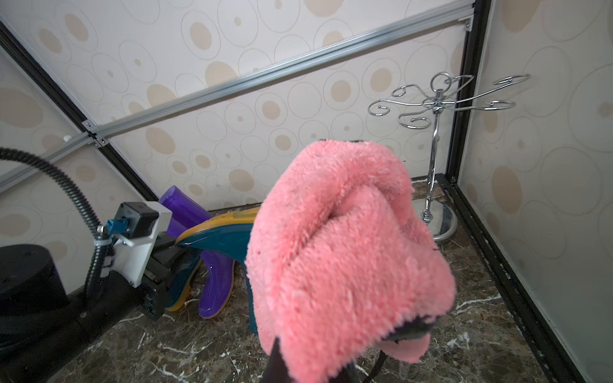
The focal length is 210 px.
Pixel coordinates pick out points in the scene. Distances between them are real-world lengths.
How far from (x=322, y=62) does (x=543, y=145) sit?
478 mm

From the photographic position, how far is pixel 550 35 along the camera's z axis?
337 millimetres

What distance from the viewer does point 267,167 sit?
82.1cm

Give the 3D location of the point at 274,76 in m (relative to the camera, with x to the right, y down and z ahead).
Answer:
(-0.084, -0.292, 0.586)

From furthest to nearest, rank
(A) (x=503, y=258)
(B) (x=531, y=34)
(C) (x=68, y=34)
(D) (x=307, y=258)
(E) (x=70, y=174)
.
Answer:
(E) (x=70, y=174) > (C) (x=68, y=34) > (A) (x=503, y=258) > (B) (x=531, y=34) > (D) (x=307, y=258)

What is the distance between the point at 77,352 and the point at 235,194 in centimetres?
72.1

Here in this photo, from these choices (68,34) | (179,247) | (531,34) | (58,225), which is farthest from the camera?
(58,225)

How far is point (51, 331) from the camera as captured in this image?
200 millimetres

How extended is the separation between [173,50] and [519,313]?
1.002 metres

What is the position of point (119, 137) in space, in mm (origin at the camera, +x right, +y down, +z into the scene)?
(-694, -183, 797)

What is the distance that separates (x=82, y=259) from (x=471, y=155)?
127.3cm

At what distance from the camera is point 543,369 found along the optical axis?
1.144ft

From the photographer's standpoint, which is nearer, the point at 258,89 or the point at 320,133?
the point at 258,89

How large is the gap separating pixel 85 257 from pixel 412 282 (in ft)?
3.385

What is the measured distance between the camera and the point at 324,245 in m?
0.067

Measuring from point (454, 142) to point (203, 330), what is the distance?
872mm

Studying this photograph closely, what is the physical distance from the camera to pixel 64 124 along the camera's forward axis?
71.7cm

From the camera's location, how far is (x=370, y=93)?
0.619 metres

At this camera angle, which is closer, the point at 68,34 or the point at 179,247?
the point at 179,247

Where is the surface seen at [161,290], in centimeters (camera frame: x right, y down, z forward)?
(-17.8, 11.6, 26.3)

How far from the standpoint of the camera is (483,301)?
0.431 m

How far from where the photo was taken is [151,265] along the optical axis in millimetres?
276

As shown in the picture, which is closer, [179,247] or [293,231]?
[293,231]
